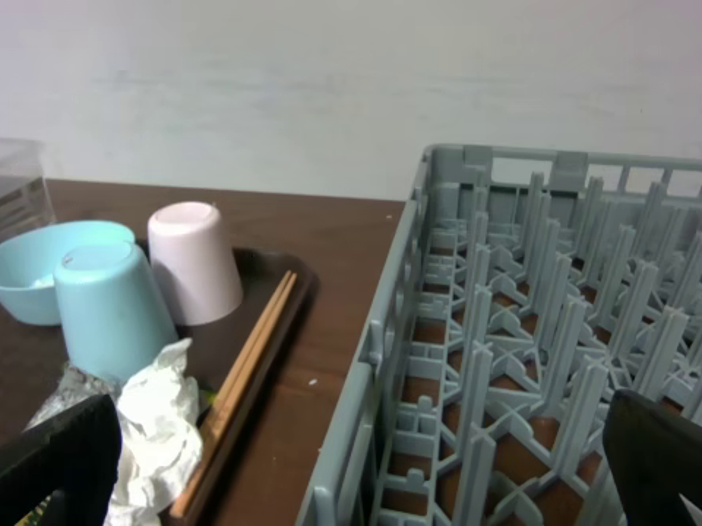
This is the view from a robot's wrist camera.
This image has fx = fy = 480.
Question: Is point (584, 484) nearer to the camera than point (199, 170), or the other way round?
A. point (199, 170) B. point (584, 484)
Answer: B.

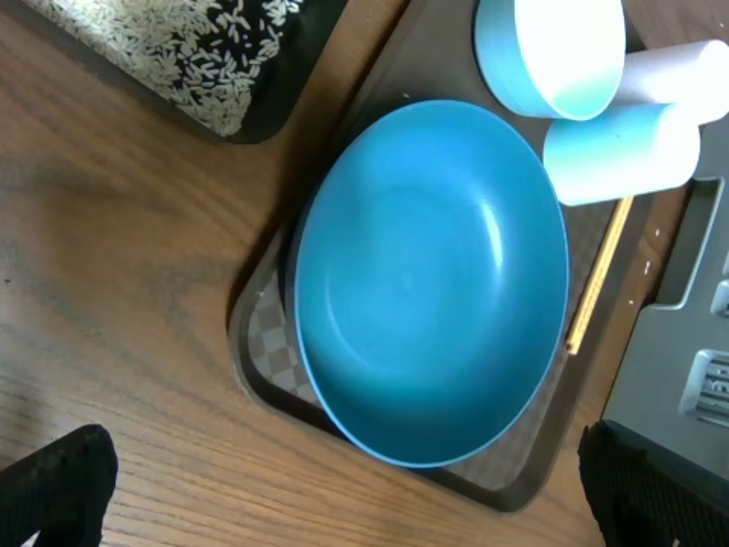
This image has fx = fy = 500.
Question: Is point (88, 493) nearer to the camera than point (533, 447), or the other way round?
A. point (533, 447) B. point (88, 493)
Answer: B.

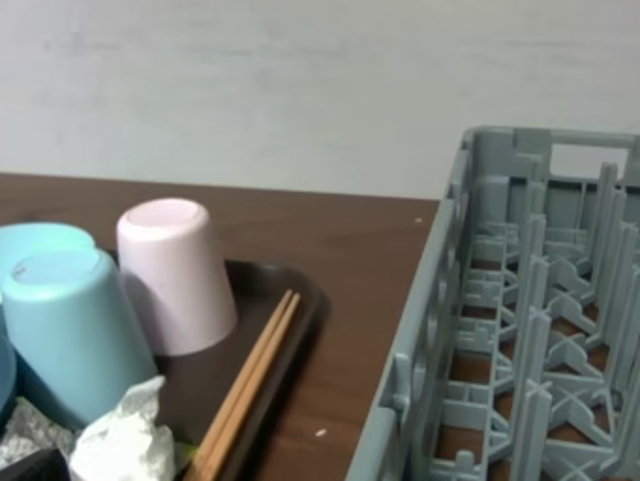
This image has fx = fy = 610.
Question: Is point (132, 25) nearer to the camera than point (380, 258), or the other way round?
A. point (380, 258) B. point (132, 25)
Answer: A.

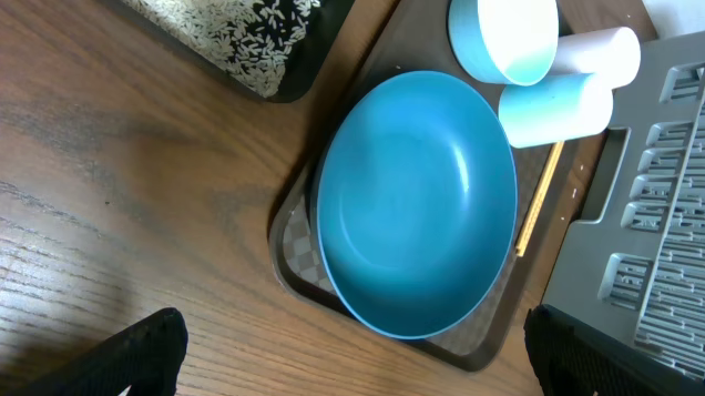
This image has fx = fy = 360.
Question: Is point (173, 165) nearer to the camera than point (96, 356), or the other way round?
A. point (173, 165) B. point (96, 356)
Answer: B.

